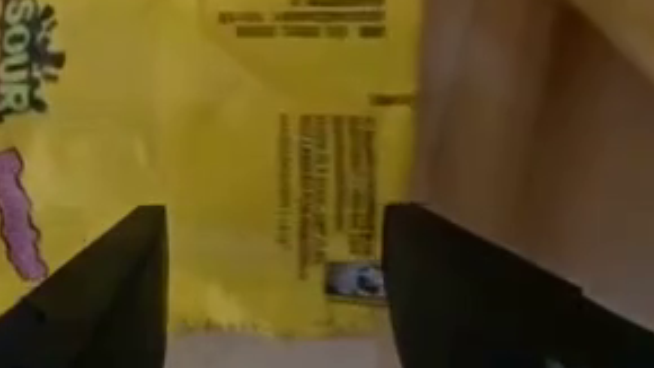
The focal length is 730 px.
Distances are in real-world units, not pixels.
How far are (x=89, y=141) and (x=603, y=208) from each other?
0.276 ft

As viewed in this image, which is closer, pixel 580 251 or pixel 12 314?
pixel 12 314

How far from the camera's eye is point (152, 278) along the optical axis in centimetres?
8.8

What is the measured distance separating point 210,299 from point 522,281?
0.173 feet

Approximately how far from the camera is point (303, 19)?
0.110 metres

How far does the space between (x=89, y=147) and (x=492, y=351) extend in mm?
68

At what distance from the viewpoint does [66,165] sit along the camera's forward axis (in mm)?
114

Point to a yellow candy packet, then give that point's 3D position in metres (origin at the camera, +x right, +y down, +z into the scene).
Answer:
(177, 129), at (-0.024, -0.008, 0.112)

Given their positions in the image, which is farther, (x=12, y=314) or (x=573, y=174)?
(x=573, y=174)

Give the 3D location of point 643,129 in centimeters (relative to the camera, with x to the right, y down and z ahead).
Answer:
(4.9, -0.9, 12.6)

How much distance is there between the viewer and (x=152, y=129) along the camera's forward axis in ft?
0.368

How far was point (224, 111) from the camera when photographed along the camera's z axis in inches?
4.40

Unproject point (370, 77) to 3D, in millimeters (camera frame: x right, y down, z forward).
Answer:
(6, -16, 112)

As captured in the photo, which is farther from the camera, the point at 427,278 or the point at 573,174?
the point at 573,174

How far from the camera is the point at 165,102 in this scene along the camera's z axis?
111 mm

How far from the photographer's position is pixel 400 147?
0.377ft

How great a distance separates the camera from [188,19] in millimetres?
109
